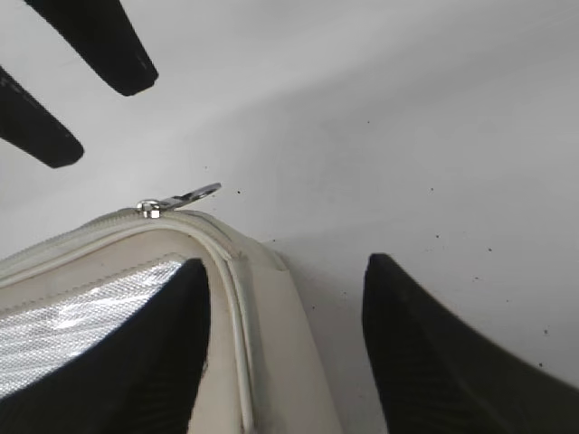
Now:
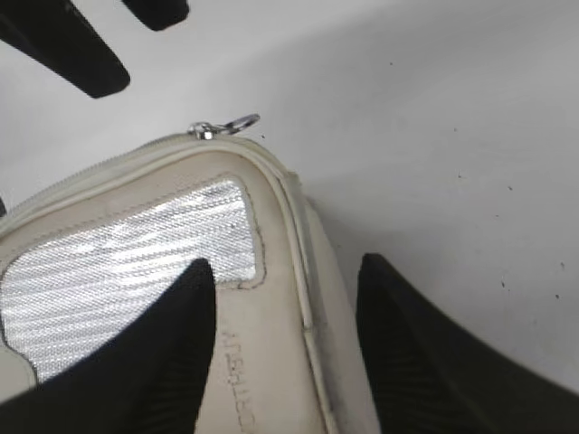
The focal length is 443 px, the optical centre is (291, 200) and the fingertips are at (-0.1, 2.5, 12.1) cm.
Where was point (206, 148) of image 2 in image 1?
[153, 227]
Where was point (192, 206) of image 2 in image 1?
[137, 287]
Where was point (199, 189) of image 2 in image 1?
[144, 269]
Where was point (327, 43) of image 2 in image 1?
[300, 101]
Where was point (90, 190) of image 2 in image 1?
[31, 269]
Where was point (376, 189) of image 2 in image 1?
[352, 248]
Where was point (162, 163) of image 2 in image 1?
[106, 242]
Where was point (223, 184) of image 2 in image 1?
[169, 265]
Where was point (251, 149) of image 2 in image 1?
[198, 229]
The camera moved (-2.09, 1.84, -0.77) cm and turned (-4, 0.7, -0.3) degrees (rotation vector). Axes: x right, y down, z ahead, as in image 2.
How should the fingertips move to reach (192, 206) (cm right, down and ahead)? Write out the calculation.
Same point in image 1: (137, 287)
Lens distortion: small
With the camera's turn undone = (137, 287) rotated by (4, -0.7, 0.3) degrees = (132, 255)
Parallax in x = 132 − 192 = -60 px
Pixels from centre = 132 − 291 = -159 px
Depth = (focal length × move right − pixels from centre × move ahead) / parallax = (443 × (-2.09) − (-159) × (-0.77)) / (-60) = (-925.87 − 122.43) / (-60) = -1048.3 / (-60) = 17.5 cm
Right of the camera = (x − centre x) × depth / focal length = (192 − 291) × 17.5 / 443 = -3.9 cm
Down from the camera = (y − centre y) × depth / focal length = (206 − 200) × 17.5 / 443 = 0.2 cm
Offset = (right, down, depth) − fingertips = (-3.9, 0.2, 17.5) − (-0.1, 2.5, 12.1) = (-3.8, -2.3, 5.4) cm
Between the fingers? no
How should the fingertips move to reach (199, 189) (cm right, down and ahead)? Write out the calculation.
Same point in image 1: (144, 269)
Lens distortion: small
With the camera's turn undone = (144, 269) rotated by (4, -0.7, 0.3) degrees = (139, 237)
Parallax in x = 139 − 199 = -60 px
Pixels from centre = 139 − 291 = -152 px
Depth = (focal length × move right − pixels from centre × move ahead) / parallax = (443 × (-2.09) − (-152) × (-0.77)) / (-60) = (-925.87 − 117.04) / (-60) = -1042.91 / (-60) = 17.4 cm
Right of the camera = (x − centre x) × depth / focal length = (199 − 291) × 17.4 / 443 = -3.6 cm
Down from the camera = (y − centre y) × depth / focal length = (189 − 200) × 17.4 / 443 = -0.4 cm
Offset = (right, down, depth) − fingertips = (-3.6, -0.4, 17.4) − (-0.1, 2.5, 12.1) = (-3.5, -2.9, 5.3) cm
Between the fingers? no
